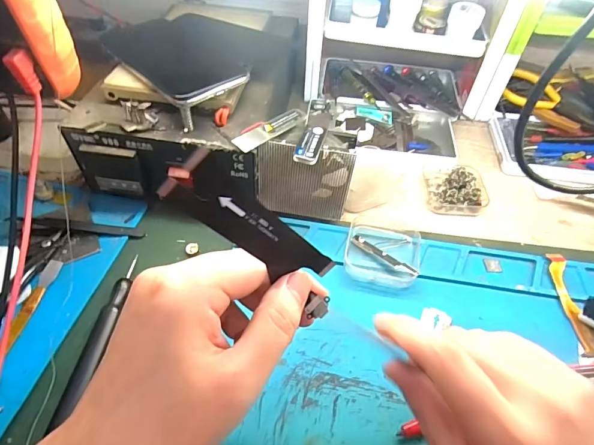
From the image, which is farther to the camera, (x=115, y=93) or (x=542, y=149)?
(x=542, y=149)

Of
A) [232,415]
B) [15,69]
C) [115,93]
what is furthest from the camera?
[115,93]

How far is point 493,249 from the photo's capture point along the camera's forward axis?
1.140 feet

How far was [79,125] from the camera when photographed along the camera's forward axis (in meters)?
0.307

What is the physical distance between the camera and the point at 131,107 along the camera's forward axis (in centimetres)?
29.0

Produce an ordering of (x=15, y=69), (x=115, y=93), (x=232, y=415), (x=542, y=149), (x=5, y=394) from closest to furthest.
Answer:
1. (x=232, y=415)
2. (x=15, y=69)
3. (x=5, y=394)
4. (x=115, y=93)
5. (x=542, y=149)

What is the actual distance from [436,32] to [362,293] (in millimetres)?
316

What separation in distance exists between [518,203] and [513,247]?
0.073 meters

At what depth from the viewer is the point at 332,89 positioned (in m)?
0.477

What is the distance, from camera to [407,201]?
15.22 inches

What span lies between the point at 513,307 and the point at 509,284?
0.064 feet

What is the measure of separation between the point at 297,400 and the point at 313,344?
42mm

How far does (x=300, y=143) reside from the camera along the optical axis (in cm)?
29.7

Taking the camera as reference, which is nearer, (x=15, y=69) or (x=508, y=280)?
(x=15, y=69)

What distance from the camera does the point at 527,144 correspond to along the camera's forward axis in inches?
18.19

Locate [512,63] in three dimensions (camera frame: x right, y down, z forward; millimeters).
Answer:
(241, -177, 419)

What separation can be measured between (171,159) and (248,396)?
0.220 meters

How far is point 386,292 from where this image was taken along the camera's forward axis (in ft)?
1.032

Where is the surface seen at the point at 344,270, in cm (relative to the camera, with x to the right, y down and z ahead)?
(4.0, 4.1, 32.2)

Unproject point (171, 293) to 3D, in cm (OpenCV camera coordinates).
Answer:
(-5.2, 3.0, 15.6)

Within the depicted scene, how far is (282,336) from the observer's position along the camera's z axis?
0.549ft

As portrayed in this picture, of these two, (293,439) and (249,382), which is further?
(293,439)

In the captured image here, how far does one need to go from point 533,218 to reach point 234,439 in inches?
13.78
